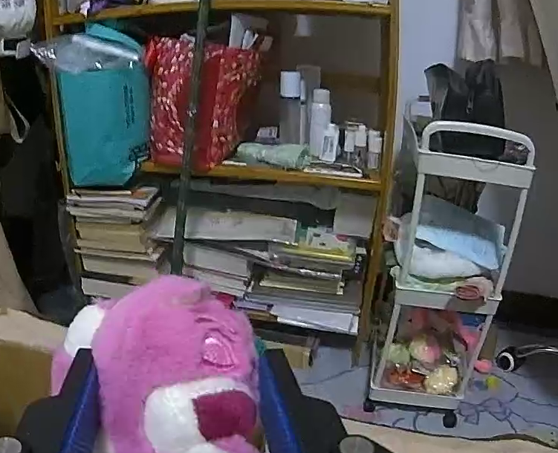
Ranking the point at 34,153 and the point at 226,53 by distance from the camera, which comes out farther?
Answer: The point at 34,153
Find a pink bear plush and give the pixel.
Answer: 174,419
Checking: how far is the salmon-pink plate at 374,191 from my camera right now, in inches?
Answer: Can't see any salmon-pink plate
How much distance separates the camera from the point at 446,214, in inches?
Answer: 33.4 inches
